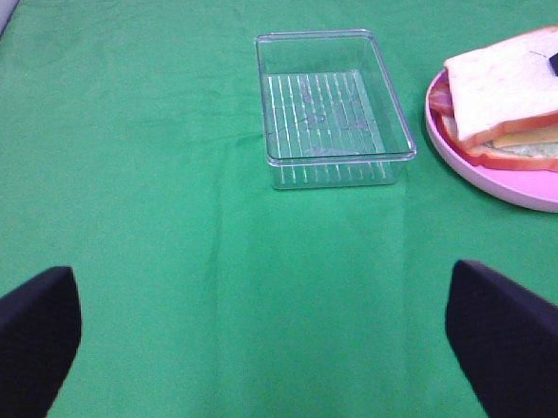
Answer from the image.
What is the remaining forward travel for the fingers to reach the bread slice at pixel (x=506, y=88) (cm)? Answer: 35.1
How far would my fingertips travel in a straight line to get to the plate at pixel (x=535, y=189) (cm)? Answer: 41.1
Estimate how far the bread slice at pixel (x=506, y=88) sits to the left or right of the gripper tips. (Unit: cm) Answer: right: 24.1
